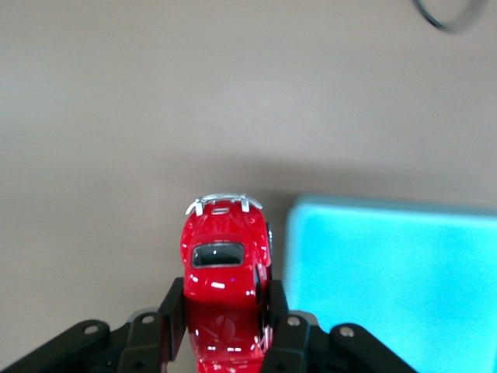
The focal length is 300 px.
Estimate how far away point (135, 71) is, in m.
0.310
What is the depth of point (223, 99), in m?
0.305
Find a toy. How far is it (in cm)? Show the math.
Location: (227, 242)
Edge pixels: (184, 283), (267, 283)
Span in the image = 267 − 184 = 83 px
True span ≈ 3.9 cm
Depth = focal length × true span / span in the image = 300 × 3.9 / 83 = 14.1 cm
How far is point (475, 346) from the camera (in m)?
0.314
